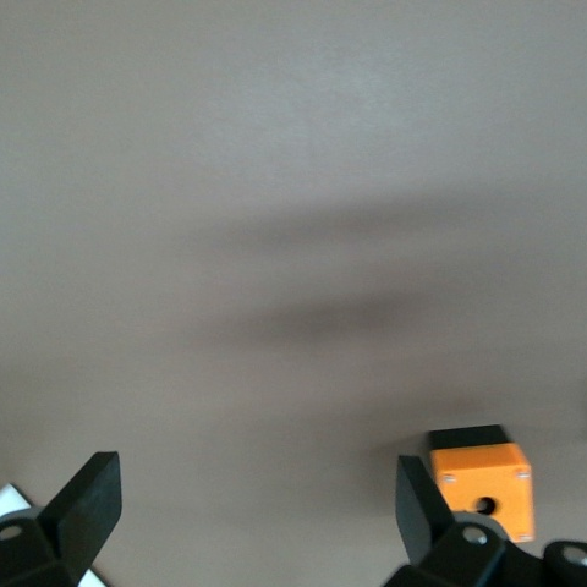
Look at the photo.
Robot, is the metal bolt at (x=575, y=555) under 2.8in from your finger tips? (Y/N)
N
